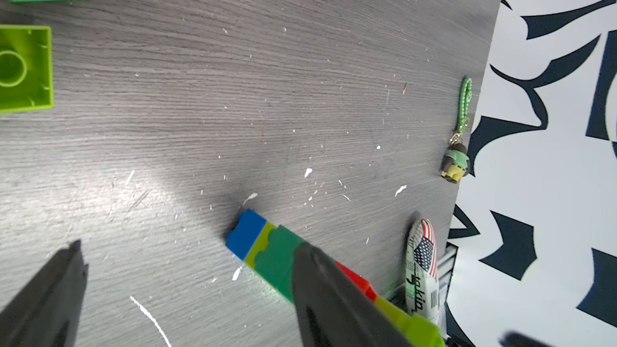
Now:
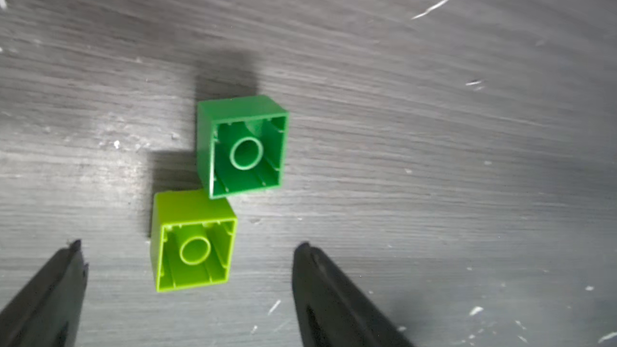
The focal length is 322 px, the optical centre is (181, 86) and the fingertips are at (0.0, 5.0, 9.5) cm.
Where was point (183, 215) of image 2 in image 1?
out of view
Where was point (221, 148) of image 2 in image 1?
out of view
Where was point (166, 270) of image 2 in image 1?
out of view
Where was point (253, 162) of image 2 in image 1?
out of view
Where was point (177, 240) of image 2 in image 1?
out of view
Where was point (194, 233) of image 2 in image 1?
[3, 46]
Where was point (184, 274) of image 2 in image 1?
out of view
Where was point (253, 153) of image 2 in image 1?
out of view
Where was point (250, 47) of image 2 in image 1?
out of view
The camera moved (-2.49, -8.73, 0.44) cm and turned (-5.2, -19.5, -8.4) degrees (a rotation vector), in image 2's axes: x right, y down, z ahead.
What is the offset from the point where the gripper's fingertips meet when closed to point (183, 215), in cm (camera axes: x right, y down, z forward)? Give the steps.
In image 1: out of view, so can't triangulate
Depth ≈ 12.8 cm
Right of the camera ≈ 0.1 cm
Down from the camera ≈ 4.8 cm
From the fingertips = (right, down, depth) - fingertips = (0.1, 4.8, 12.8) - (0.0, 5.0, 9.5) = (0.1, -0.2, 3.3) cm
Between the fingers? no
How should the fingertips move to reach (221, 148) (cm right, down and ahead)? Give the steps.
In image 1: out of view, so can't triangulate
Depth ≈ 13.1 cm
Right of the camera = (x - centre x) × depth / focal length = (221 - 181) × 13.1 / 322 = 1.6 cm
Down from the camera = (y - centre y) × depth / focal length = (148 - 86) × 13.1 / 322 = 2.5 cm
From the fingertips = (right, down, depth) - fingertips = (1.6, 2.5, 13.1) - (0.0, 5.0, 9.5) = (1.6, -2.5, 3.6) cm
Between the fingers? no
